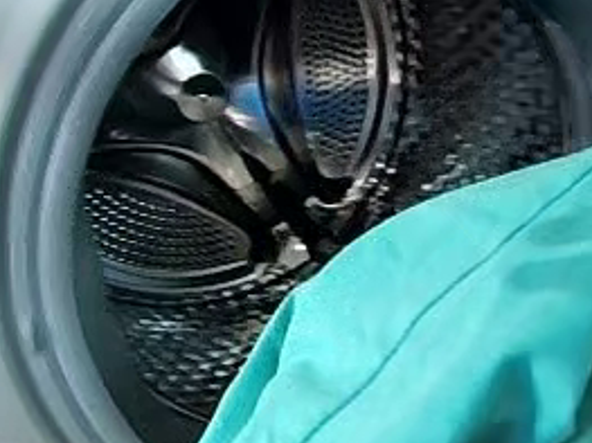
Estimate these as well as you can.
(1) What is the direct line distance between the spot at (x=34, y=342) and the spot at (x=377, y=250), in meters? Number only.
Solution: 0.191
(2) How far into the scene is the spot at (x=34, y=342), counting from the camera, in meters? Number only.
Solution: 0.331
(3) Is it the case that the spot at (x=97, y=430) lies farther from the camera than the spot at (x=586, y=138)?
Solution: no
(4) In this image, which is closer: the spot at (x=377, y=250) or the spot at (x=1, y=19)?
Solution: spot at (x=377, y=250)
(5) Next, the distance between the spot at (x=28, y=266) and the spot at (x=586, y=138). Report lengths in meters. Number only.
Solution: 0.314
